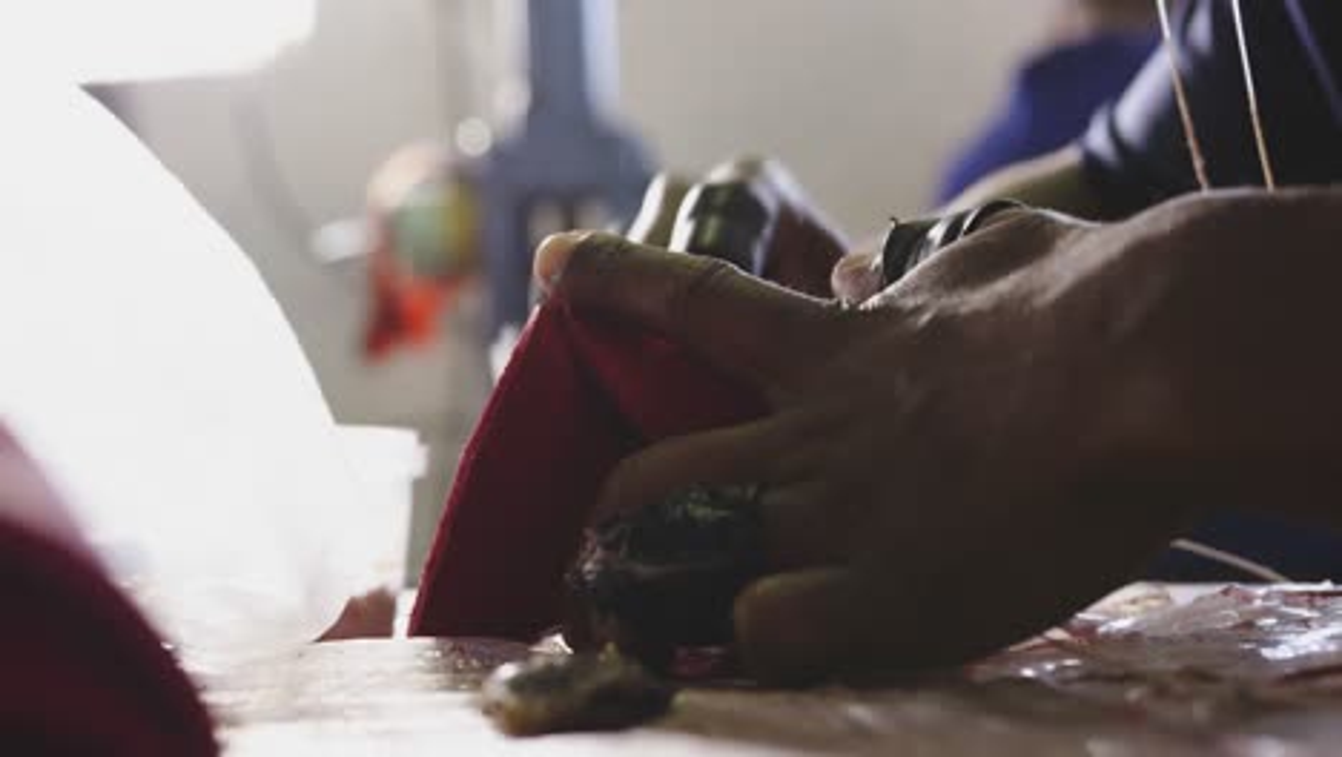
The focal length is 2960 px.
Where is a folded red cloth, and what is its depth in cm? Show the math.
Pixel: (554, 465)
Endpoints: (425, 635), (655, 336)
Size in the image = sqrt((655 - 425)^2 + (635 - 336)^2) = 377 px
Actual size: about 9.5 cm
Distance from the camera = focal length * actual size / size in the image = 2960 * 9.5 / 377 = 74.6 cm
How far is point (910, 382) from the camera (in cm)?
68.8
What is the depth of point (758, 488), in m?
0.696
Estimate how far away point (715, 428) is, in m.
0.723
